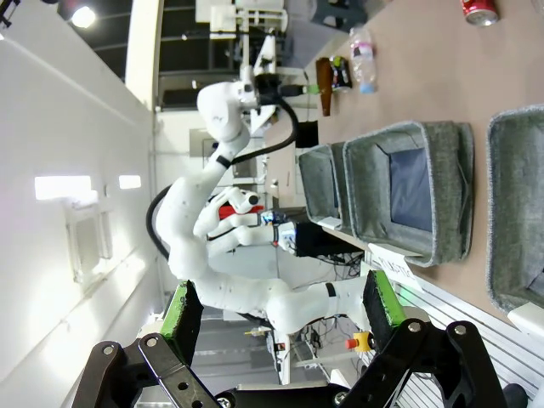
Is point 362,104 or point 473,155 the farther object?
point 362,104

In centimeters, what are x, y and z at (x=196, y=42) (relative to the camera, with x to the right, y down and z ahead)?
(-156.1, -343.8, 560.4)

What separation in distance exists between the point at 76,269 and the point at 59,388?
109.9 centimetres

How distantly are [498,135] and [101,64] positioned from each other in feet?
13.110

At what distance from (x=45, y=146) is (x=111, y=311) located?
191.3 cm

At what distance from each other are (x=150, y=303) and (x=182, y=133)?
3.260 meters

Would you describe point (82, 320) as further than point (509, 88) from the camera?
Yes

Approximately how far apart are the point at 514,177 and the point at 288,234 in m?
1.764

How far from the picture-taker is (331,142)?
100.8cm

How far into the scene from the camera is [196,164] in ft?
19.292

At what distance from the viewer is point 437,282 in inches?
20.20

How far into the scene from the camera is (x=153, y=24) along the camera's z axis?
502.6cm

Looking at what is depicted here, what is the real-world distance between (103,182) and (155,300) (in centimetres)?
246.5

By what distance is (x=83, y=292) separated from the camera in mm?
2428

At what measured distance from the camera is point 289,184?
2152 mm

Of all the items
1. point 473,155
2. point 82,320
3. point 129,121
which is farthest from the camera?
point 129,121

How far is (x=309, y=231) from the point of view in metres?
1.954

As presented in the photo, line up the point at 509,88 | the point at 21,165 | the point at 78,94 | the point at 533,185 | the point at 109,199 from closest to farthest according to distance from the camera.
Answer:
the point at 533,185 < the point at 509,88 < the point at 21,165 < the point at 78,94 < the point at 109,199

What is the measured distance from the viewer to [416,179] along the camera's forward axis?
0.556 metres

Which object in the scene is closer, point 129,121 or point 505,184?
point 505,184

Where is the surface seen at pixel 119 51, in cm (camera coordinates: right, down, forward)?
(-295.5, -304.5, 491.8)

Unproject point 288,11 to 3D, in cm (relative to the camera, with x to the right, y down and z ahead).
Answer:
(27.2, -340.5, 457.8)

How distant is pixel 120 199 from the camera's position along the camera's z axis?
3761 mm
